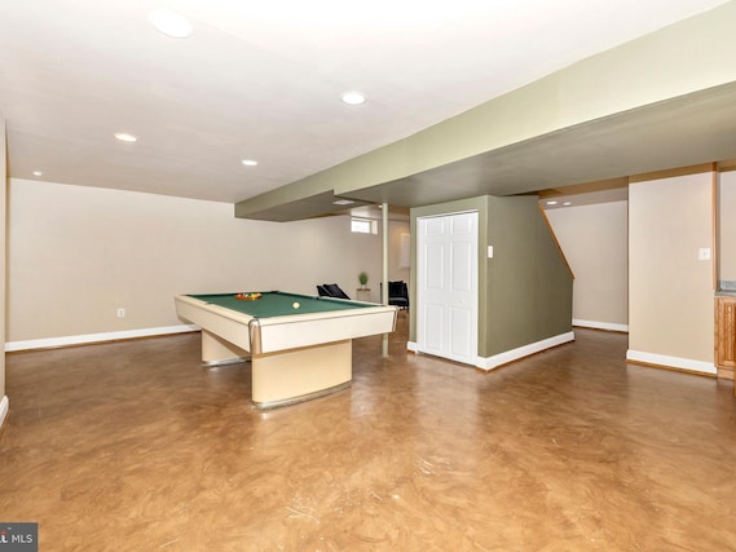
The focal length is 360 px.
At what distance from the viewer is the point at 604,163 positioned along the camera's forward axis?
2.87 meters

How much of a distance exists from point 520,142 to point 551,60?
0.49 m

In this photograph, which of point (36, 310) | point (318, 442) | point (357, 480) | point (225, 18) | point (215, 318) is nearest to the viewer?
point (225, 18)

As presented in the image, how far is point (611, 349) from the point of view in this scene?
5.28 metres

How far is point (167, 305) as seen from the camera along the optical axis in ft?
20.0

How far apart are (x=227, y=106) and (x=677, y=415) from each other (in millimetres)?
4337

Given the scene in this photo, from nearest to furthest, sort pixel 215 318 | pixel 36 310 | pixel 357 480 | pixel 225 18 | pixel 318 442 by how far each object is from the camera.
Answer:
pixel 225 18
pixel 357 480
pixel 318 442
pixel 215 318
pixel 36 310

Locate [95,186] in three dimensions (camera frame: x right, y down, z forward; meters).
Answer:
(-4.17, -1.36, 5.37)

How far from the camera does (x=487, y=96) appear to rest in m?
2.45

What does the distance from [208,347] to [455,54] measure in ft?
12.9

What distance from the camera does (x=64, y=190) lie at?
5.19 metres

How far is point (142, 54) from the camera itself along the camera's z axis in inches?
77.4

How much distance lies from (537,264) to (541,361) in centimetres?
132

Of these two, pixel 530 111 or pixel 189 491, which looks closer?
pixel 189 491

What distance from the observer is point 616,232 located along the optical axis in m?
6.81

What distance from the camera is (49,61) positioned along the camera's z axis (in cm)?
205

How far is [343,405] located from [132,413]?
1787 millimetres

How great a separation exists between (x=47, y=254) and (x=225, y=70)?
4929 millimetres

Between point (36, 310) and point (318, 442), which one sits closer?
point (318, 442)

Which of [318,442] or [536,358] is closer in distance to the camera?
[318,442]

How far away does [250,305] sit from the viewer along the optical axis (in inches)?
151

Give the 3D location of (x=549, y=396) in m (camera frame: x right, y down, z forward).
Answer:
(1.72, 1.15, 3.42)

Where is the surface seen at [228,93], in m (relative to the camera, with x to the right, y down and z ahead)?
(-0.96, -1.25, 2.42)
